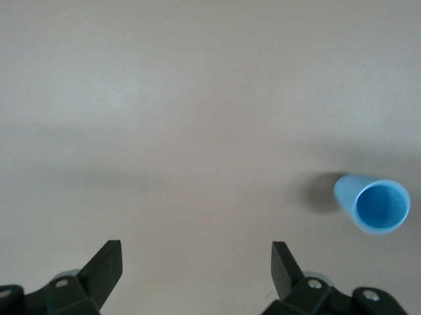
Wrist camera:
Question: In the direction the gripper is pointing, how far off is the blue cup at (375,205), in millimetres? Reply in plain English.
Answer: To be level with the blue cup at (375,205), the gripper must still advance 252 millimetres.

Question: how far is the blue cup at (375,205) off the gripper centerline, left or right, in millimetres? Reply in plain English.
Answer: With respect to the gripper tips, the lateral displacement of the blue cup at (375,205) is 279 millimetres right.

